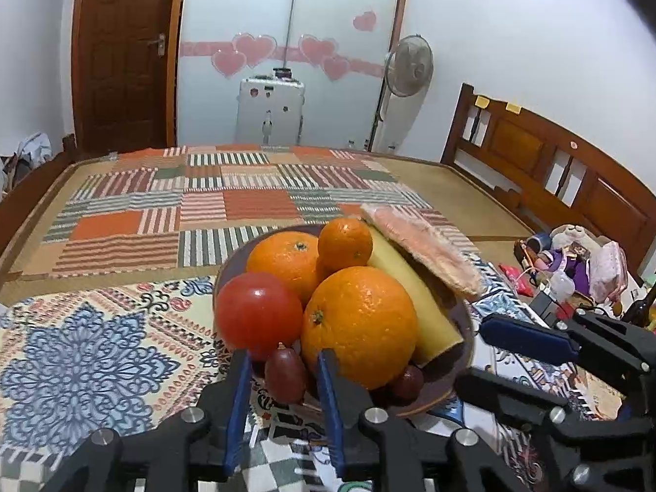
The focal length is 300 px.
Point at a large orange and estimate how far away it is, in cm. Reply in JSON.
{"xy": [359, 326], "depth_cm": 13.5}
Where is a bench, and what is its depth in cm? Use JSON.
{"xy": [89, 368], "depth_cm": 17.0}
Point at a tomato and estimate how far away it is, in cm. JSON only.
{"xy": [258, 316], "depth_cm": 14.7}
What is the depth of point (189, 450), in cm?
6.8
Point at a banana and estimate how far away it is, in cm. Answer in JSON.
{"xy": [428, 317], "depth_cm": 16.9}
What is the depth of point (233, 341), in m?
0.150
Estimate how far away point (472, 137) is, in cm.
128.2
